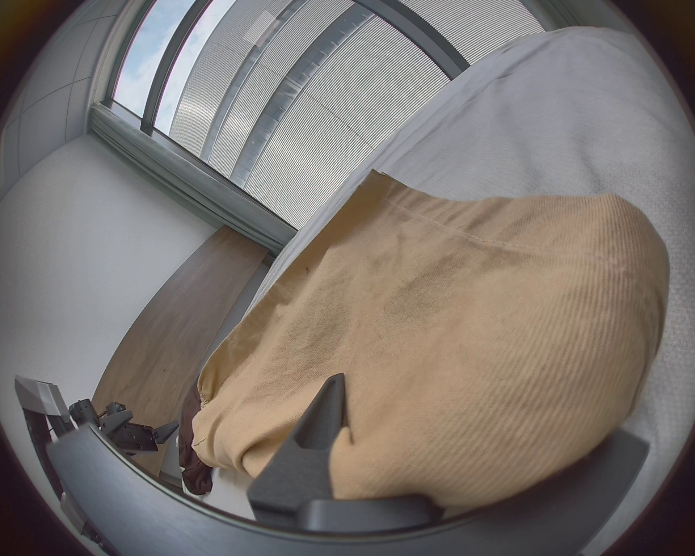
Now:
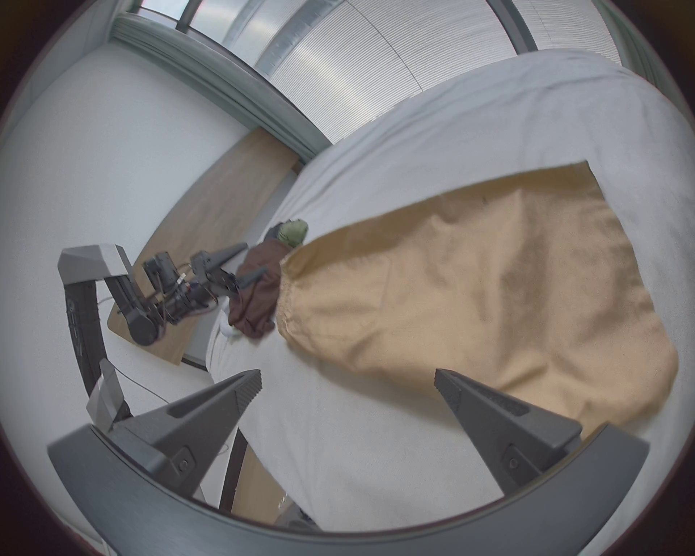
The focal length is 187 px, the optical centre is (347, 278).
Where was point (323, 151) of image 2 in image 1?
[289, 241]
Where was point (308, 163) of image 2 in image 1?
[277, 256]
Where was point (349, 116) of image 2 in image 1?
[308, 200]
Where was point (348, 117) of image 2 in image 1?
[307, 201]
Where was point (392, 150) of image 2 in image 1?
hidden
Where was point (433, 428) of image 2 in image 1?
out of view
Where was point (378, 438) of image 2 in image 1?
out of view
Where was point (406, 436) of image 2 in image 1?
out of view
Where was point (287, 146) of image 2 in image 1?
[255, 241]
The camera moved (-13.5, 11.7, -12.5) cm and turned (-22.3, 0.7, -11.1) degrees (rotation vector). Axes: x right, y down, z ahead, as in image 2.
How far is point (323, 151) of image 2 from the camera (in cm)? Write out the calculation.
Same point in image 1: (289, 241)
Lens distortion: too large to triangulate
Depth ~ 116.7 cm
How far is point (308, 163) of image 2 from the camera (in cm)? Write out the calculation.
Same point in image 1: (277, 256)
Lens distortion: too large to triangulate
Depth ~ 123.6 cm
